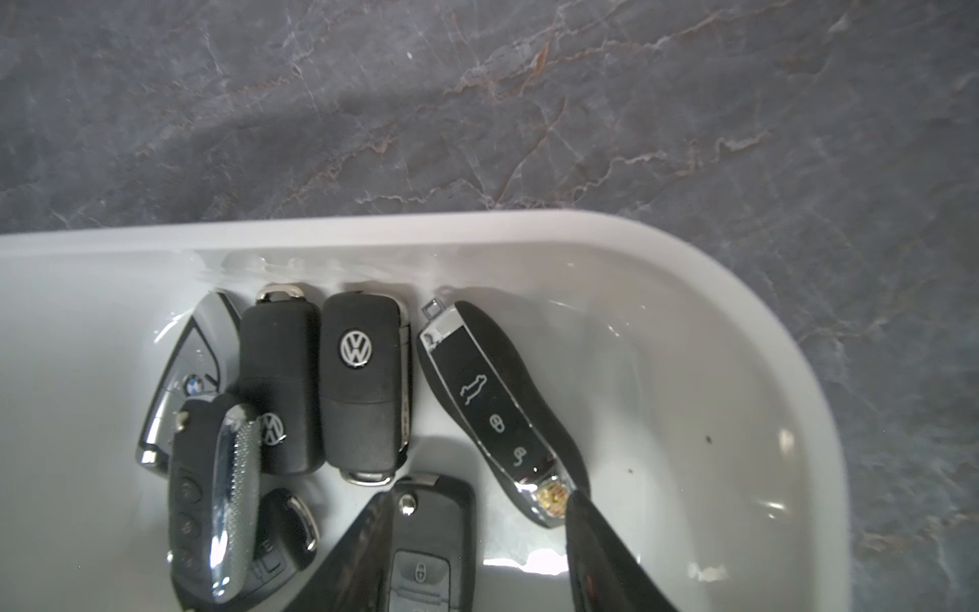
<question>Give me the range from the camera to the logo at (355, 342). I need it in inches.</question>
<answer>Estimated at 4.9in.</answer>
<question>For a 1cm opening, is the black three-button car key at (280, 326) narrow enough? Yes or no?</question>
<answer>No</answer>
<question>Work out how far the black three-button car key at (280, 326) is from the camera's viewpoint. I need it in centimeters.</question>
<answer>Depth: 13.1cm.</answer>
